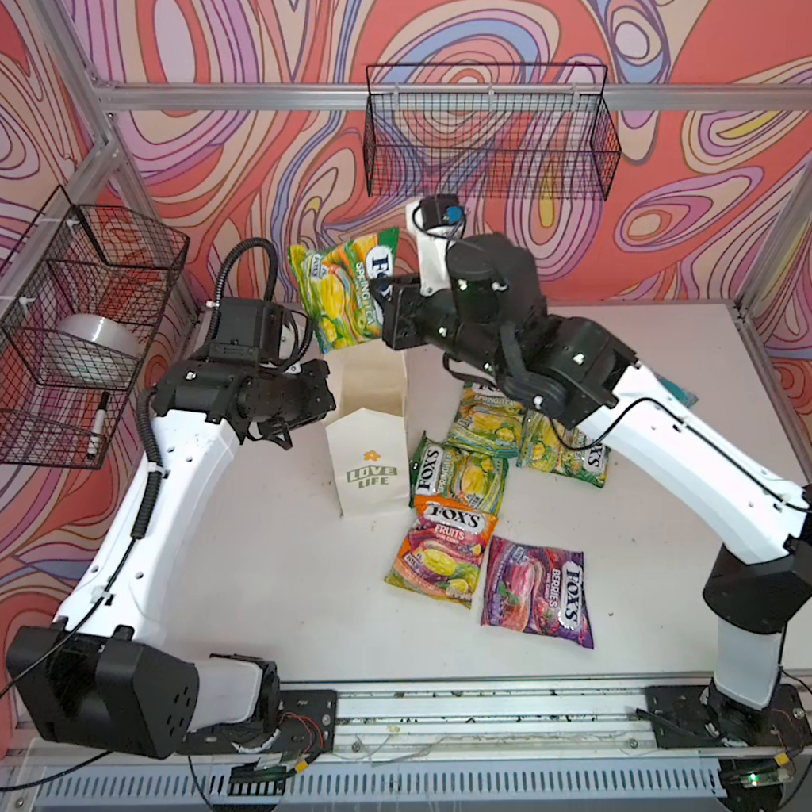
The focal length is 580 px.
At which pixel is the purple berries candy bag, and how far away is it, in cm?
(534, 590), 82.7 cm
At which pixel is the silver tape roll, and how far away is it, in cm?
(97, 329), 75.2 cm
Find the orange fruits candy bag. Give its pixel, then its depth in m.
(442, 552), 0.859 m
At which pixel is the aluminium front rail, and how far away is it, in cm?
(362, 722), 75.8 cm
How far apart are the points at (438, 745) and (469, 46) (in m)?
0.986
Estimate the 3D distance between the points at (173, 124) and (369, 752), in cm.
98.1
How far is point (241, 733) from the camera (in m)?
0.677
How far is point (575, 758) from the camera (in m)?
0.727
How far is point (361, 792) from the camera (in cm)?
70.6
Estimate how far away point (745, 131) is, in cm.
99.4
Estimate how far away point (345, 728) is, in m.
0.752
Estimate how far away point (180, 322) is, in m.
1.244
